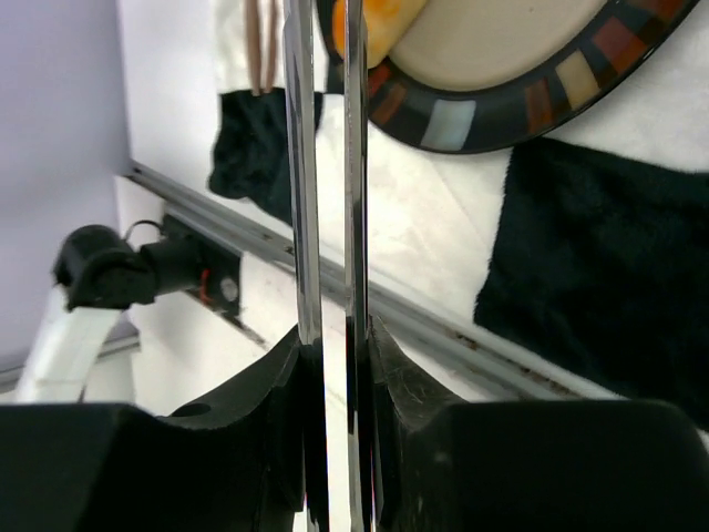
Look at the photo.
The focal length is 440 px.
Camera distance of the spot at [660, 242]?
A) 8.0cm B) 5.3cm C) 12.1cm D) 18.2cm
D
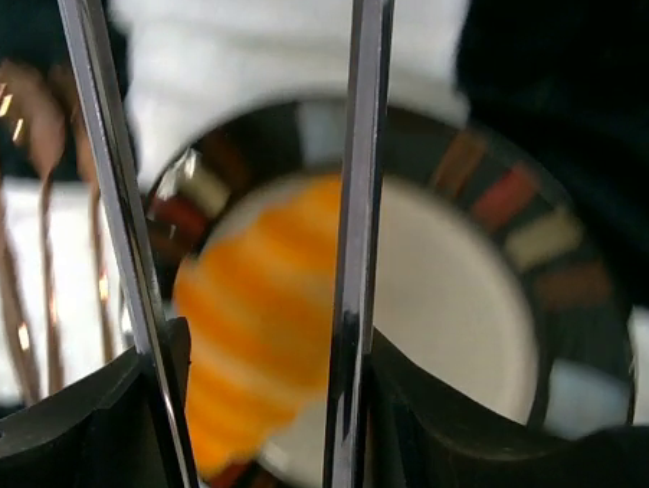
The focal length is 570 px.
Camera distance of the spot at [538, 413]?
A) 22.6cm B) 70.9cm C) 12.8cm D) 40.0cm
A
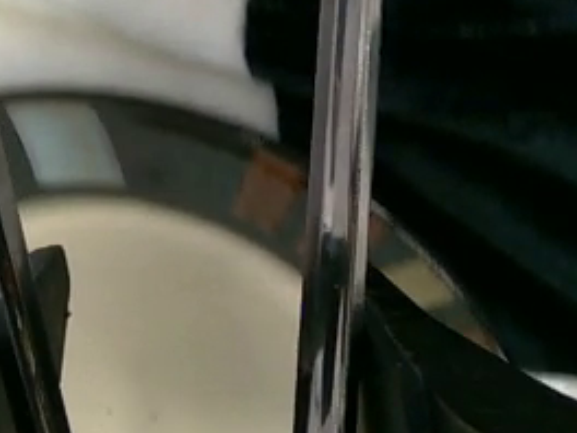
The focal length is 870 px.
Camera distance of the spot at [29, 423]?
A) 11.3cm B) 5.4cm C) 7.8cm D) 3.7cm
A
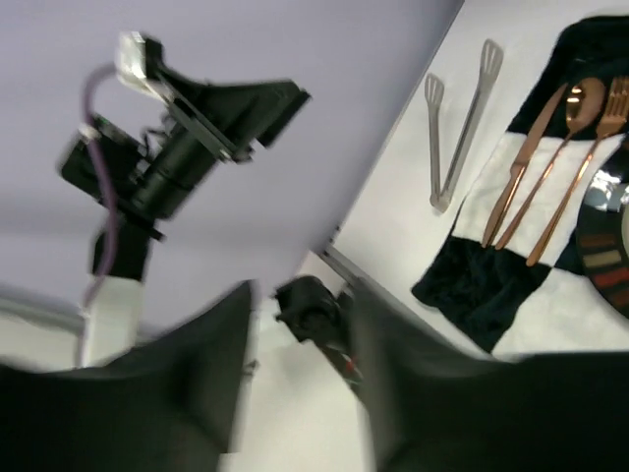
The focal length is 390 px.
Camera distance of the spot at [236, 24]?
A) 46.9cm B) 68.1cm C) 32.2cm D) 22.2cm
B
